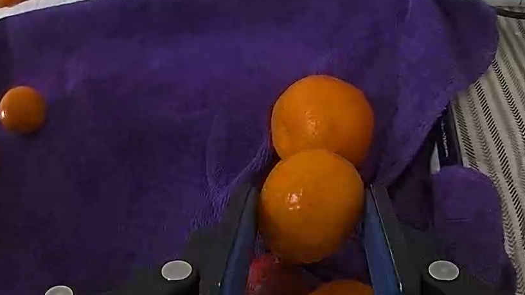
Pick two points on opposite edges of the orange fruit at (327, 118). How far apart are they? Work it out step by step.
Actual span ≈ 4.0 cm
Edge pixels: (272, 113), (373, 123)
Span in pixels = √((373 - 272)² + (123 - 113)²) = 101 px
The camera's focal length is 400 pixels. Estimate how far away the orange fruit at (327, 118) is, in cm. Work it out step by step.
Depth = focal length × actual span / span in pixels = 400 × 4.0 / 101 = 15.8 cm
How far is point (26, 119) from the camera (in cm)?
19.3
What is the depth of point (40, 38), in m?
0.248
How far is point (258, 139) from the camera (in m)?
0.177
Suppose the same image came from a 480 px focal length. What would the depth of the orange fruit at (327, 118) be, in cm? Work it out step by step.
Depth = focal length × actual span / span in pixels = 480 × 4.0 / 101 = 19.0 cm
